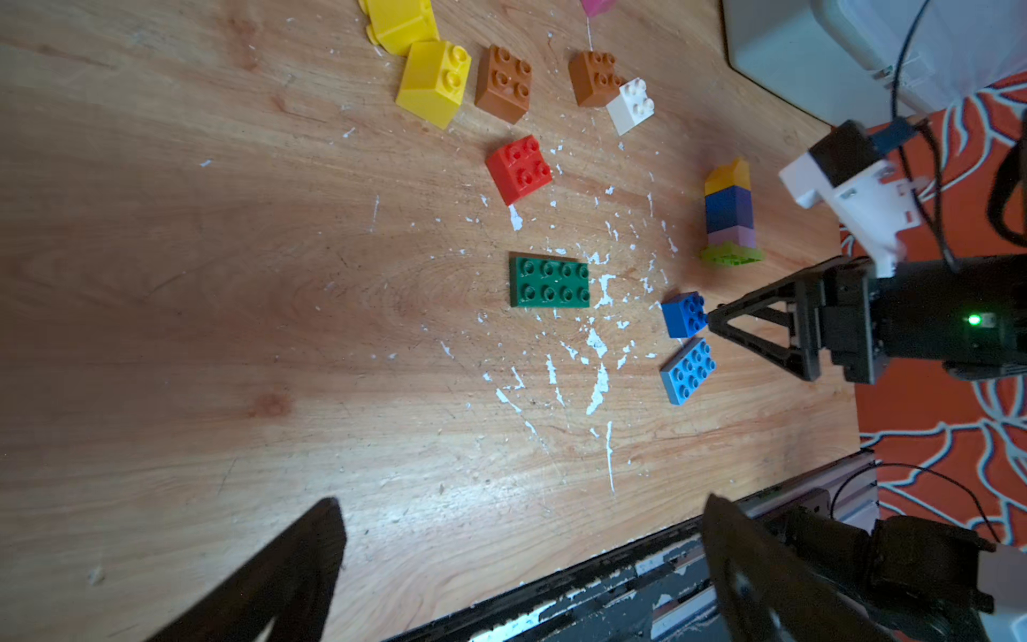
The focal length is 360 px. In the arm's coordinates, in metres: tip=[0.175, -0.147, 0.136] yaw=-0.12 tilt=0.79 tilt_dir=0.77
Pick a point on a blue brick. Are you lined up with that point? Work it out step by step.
Blue brick: pixel (690, 368)
Going straight down, the gripper lands at: (398, 431)
Offset right in the image ≈ 0.254 m
Offset up in the image ≈ 0.027 m
Image right, in the arm's axes = (cos(yaw), sin(yaw)) = (cos(-0.12), sin(-0.12)) = (0.993, -0.120)
Image up, in the arm's axes = (-sin(yaw), cos(yaw)) = (0.120, 0.993)
Move = offset right × image right + offset up × image up = 0.254 × (0.993, -0.120) + 0.027 × (0.120, 0.993) = (0.255, -0.004) m
Goal = tip + move = (0.175, -0.147) + (0.255, -0.004) = (0.430, -0.151) m
Length of the move = √(0.255² + (-0.004)²) = 0.255 m
Lined up (within 0.02 m)? 0.255 ≥ 0.02, so no
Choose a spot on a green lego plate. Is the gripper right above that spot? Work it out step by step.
Green lego plate: pixel (547, 282)
Going straight down, the gripper lands at: (398, 431)
Offset right in the image ≈ 0.096 m
Offset up in the image ≈ 0.086 m
Image right, in the arm's axes = (cos(yaw), sin(yaw)) = (cos(-0.12), sin(-0.12)) = (0.993, -0.120)
Image up, in the arm's axes = (-sin(yaw), cos(yaw)) = (0.120, 0.993)
Move = offset right × image right + offset up × image up = 0.096 × (0.993, -0.120) + 0.086 × (0.120, 0.993) = (0.106, 0.074) m
Goal = tip + move = (0.175, -0.147) + (0.106, 0.074) = (0.281, -0.073) m
Length of the move = √(0.106² + 0.074²) = 0.129 m
Lined up (within 0.02 m)? 0.129 ≥ 0.02, so no
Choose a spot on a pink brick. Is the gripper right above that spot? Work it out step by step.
Pink brick: pixel (740, 235)
Going straight down, the gripper lands at: (398, 431)
Offset right in the image ≈ 0.317 m
Offset up in the image ≈ 0.148 m
Image right, in the arm's axes = (cos(yaw), sin(yaw)) = (cos(-0.12), sin(-0.12)) = (0.993, -0.120)
Image up, in the arm's axes = (-sin(yaw), cos(yaw)) = (0.120, 0.993)
Move = offset right × image right + offset up × image up = 0.317 × (0.993, -0.120) + 0.148 × (0.120, 0.993) = (0.333, 0.109) m
Goal = tip + move = (0.175, -0.147) + (0.333, 0.109) = (0.508, -0.038) m
Length of the move = √(0.333² + 0.109²) = 0.350 m
Lined up (within 0.02 m)? 0.350 ≥ 0.02, so no
